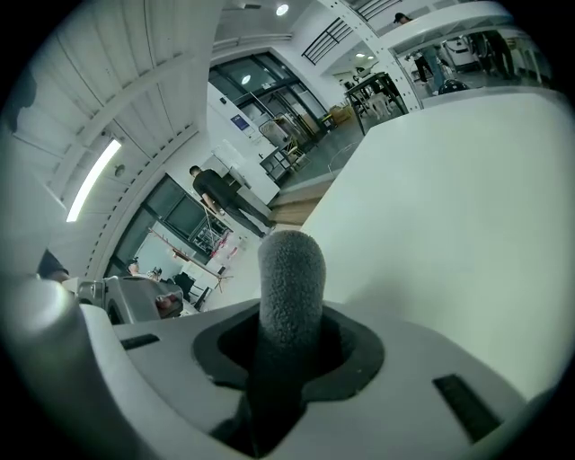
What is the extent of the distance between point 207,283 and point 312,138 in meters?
5.08

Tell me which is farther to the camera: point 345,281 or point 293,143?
point 293,143

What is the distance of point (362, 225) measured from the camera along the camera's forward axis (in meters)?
0.16

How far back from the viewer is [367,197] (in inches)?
7.47

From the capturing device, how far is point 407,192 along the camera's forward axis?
0.462 feet

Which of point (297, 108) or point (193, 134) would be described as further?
point (297, 108)

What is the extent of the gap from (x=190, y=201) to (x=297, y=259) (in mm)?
3705

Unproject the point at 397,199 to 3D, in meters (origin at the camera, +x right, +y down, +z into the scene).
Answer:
(0.140, -0.041, 0.147)

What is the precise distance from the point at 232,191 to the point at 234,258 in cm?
154.0

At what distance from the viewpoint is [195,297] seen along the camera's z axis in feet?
9.06

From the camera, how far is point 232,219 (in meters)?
2.64

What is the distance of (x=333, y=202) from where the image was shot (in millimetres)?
243

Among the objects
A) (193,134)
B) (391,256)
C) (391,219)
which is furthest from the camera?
(193,134)

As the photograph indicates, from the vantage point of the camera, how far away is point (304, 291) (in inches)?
2.75

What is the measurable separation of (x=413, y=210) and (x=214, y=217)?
3522 mm

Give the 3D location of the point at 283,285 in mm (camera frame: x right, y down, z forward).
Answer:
(-3, 29, 70)

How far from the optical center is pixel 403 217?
0.13m

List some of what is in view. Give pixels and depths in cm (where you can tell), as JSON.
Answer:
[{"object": "bench", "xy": [467, 198]}, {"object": "grey cloth", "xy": [290, 287], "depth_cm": 6.9}]
